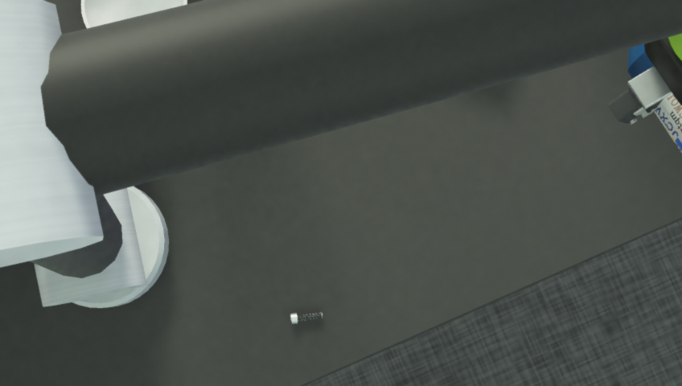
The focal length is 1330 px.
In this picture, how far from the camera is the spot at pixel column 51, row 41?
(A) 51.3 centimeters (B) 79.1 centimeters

A

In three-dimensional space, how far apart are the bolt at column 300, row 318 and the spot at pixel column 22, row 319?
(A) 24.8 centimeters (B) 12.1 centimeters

A

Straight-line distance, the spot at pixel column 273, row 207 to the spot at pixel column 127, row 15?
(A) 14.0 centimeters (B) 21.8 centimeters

B

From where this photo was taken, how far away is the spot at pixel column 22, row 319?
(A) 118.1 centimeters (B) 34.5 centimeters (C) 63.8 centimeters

A

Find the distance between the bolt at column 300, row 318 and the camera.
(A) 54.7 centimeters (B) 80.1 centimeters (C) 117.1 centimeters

C

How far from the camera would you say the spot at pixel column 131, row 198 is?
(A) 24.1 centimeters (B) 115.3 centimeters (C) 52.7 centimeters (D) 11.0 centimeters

B

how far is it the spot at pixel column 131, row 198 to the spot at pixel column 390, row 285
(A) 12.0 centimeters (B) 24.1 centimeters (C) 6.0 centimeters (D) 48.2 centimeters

B

